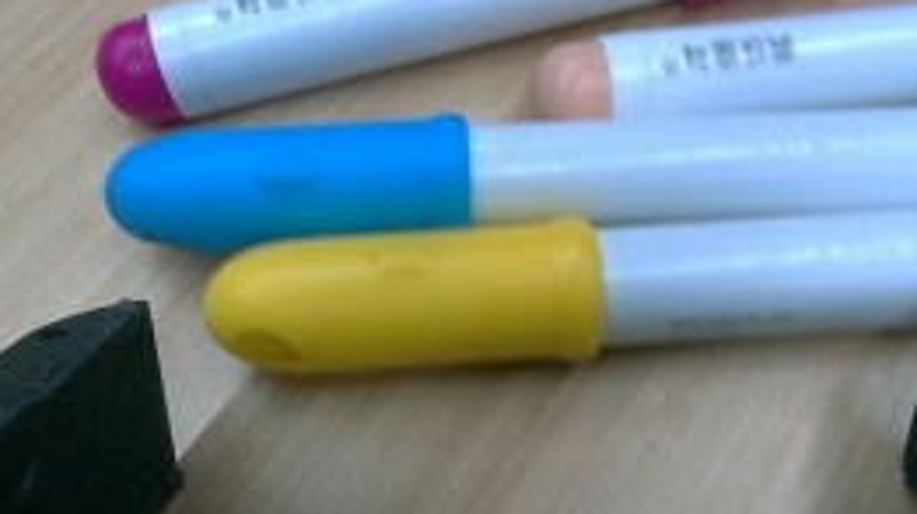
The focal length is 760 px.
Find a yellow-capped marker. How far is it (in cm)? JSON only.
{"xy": [442, 295], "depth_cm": 9.0}
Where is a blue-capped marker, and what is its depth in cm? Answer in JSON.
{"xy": [320, 180], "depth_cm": 9.6}
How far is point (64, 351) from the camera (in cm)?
6.8
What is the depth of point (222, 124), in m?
0.116
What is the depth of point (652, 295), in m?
0.093
